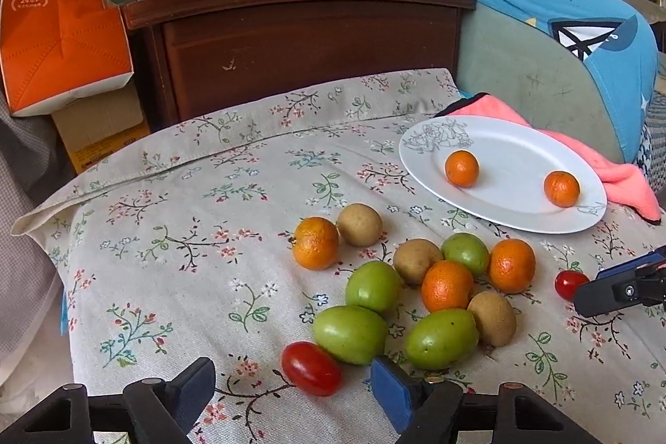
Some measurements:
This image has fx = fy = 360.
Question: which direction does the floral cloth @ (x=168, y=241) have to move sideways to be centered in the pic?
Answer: Right

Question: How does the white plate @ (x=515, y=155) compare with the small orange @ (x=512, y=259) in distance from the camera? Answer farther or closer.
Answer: Farther

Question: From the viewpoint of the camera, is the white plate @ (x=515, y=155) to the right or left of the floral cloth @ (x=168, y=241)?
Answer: Right

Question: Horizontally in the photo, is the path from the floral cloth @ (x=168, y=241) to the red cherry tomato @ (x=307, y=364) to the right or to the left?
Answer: Right

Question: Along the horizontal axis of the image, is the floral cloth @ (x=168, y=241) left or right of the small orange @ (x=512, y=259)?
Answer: Left

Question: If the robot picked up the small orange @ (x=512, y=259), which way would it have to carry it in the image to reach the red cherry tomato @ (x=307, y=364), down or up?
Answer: Down

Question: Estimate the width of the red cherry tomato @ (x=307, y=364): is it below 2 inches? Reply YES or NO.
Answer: YES

